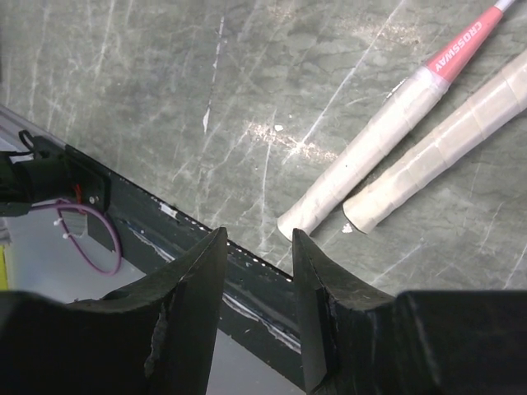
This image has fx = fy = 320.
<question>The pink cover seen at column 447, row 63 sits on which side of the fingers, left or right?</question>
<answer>right</answer>
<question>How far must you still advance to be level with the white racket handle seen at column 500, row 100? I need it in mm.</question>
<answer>roughly 81 mm</answer>
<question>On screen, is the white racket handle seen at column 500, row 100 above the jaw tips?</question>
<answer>yes</answer>
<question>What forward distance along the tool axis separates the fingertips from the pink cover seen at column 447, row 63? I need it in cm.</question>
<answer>roughly 10.6 cm</answer>
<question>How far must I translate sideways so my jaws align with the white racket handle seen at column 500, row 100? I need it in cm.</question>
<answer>13.8 cm right</answer>
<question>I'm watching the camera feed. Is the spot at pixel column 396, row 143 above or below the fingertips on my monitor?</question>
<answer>above</answer>
